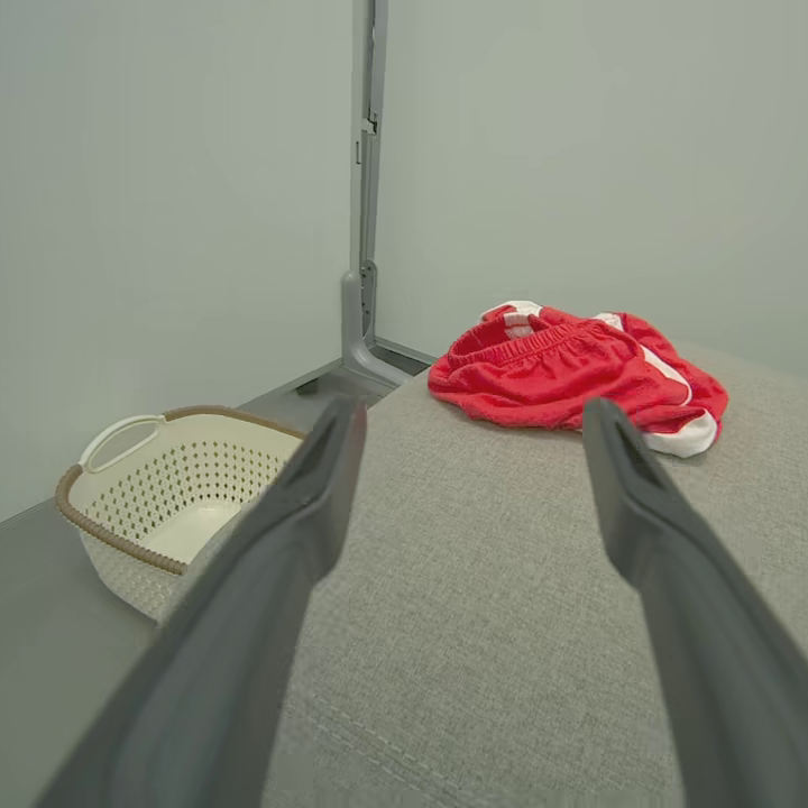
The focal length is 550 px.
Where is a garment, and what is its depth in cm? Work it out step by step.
Location: (543, 357)
Edge pixels: (450, 349), (728, 398)
Size in pixels = sqrt((728 - 450)^2 + (398 - 349)^2) = 282 px
Physical size ≈ 21.1 cm
Depth = focal length * physical size / size in pixels = 550 * 21.1 / 282 = 41.2 cm
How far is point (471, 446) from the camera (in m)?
0.362
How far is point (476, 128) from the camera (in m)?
0.897
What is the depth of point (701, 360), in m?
0.516
